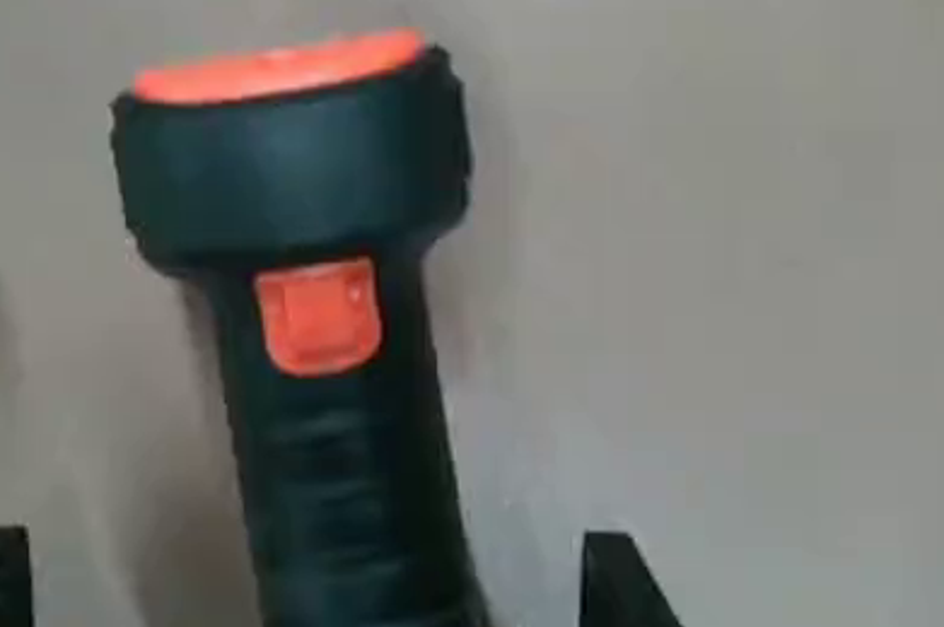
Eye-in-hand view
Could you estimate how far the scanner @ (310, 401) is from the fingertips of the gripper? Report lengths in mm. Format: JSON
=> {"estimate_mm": 44}
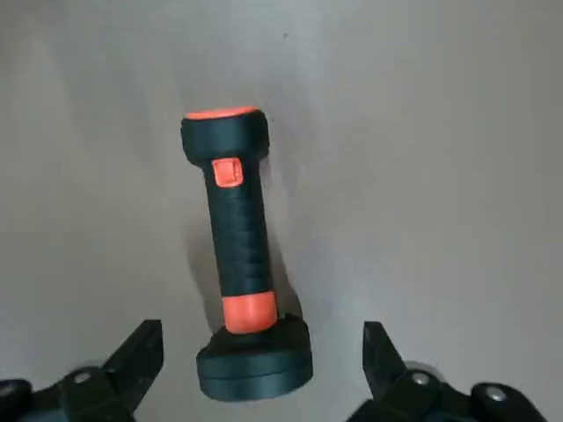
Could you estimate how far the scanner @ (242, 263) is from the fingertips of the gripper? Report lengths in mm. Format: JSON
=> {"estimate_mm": 47}
